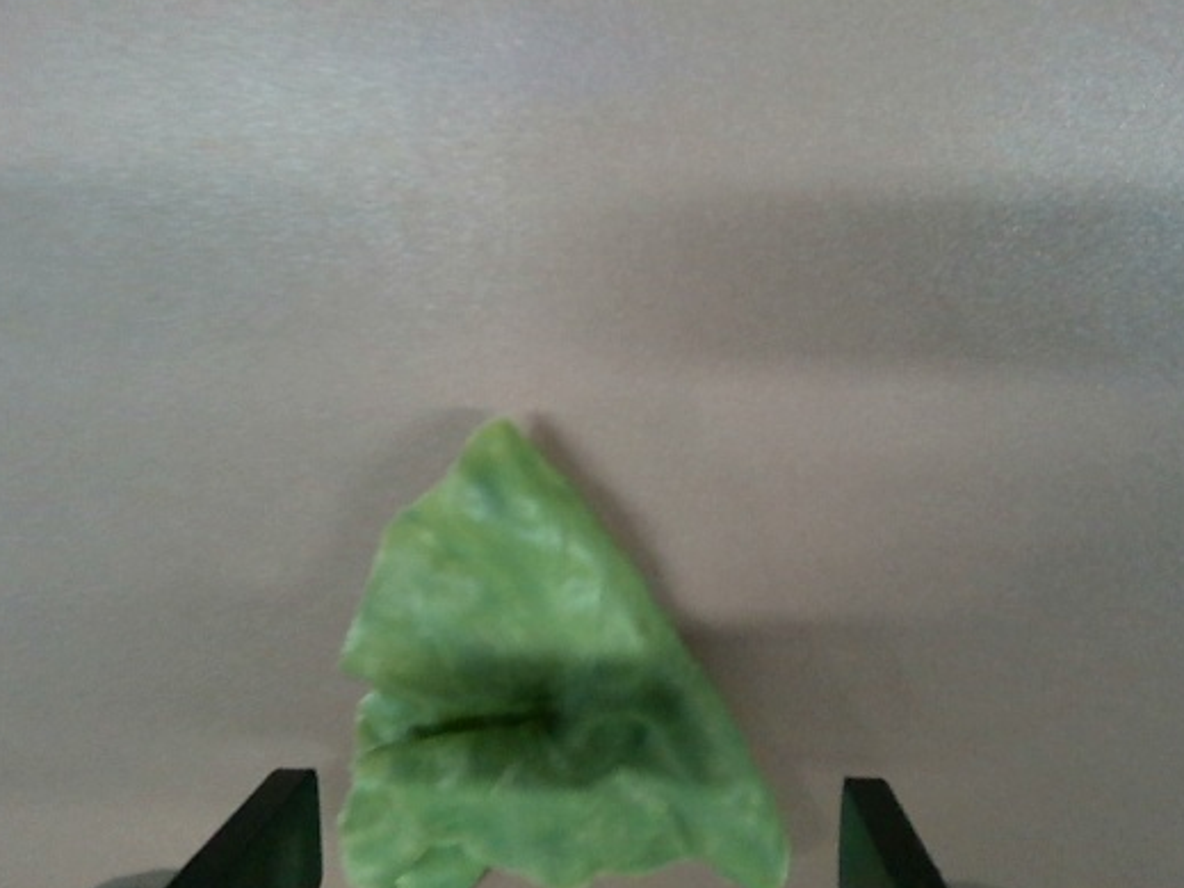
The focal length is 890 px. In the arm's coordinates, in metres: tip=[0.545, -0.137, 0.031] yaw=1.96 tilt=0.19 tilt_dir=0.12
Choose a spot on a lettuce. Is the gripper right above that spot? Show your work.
Lettuce: at (539, 715)
Spot straight below the gripper: (591, 761)
Gap right in the picture: about -0.011 m
Gap up in the picture: about 0.009 m
Picture right, in the arm's axes = (cos(yaw), sin(yaw)) = (cos(1.96), sin(1.96)) = (-0.379, 0.925)
Picture up, in the arm's axes = (-sin(yaw), cos(yaw)) = (-0.925, -0.379)
Move = gap right * picture right + gap up * picture up = -0.011 * (-0.379, 0.925) + 0.009 * (-0.925, -0.379) = (-0.004, -0.014) m
Target = tip + move = (0.545, -0.137) + (-0.004, -0.014) = (0.541, -0.151) m
Distance to move = sqrt((-0.004)^2 + (-0.014)^2) = 0.015 m
Lined up (within 0.02 m)? 0.015 < 0.02, so yes
